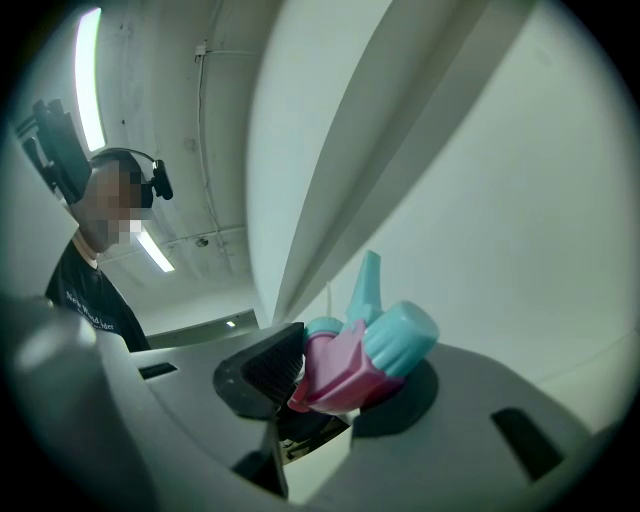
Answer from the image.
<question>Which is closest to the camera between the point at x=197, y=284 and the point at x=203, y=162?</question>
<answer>the point at x=203, y=162</answer>
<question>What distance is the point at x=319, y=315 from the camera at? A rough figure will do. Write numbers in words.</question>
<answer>ninety-four centimetres</answer>
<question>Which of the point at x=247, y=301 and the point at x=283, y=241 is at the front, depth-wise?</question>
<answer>the point at x=283, y=241</answer>
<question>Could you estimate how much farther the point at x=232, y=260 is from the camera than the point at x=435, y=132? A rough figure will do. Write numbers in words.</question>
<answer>two hundred seventy-eight centimetres</answer>
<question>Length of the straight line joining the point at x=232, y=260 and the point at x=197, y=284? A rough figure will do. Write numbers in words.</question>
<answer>one hundred fourteen centimetres</answer>
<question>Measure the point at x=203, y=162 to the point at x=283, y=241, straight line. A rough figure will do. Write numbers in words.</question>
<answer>one hundred seventy-two centimetres</answer>
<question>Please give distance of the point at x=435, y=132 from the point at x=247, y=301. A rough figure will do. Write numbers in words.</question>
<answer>three hundred eighty-three centimetres</answer>
